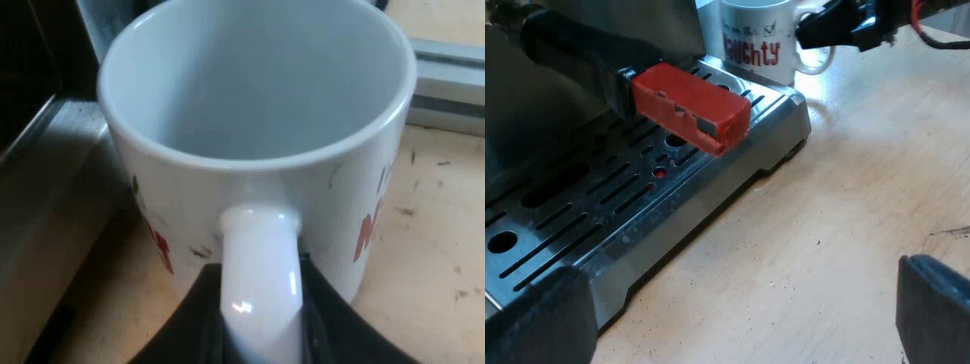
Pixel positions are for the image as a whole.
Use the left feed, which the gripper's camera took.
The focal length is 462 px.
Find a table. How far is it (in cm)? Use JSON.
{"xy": [439, 227], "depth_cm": 20.4}
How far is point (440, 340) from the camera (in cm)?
17.5
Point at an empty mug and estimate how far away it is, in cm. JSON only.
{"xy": [258, 114], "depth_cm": 17.5}
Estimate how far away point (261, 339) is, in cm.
8.5
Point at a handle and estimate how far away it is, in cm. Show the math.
Pixel: (261, 250)
Endpoints: (220, 287), (301, 281)
Apparent span = √((301 − 220)² + (287 − 281)²) = 81 px
Physical span ≈ 1.6 cm
Depth = focal length × physical span ÷ apparent span = 462 × 1.6 ÷ 81 = 9.1 cm
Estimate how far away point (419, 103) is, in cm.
23.0
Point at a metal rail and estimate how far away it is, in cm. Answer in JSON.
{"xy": [447, 83], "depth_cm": 21.5}
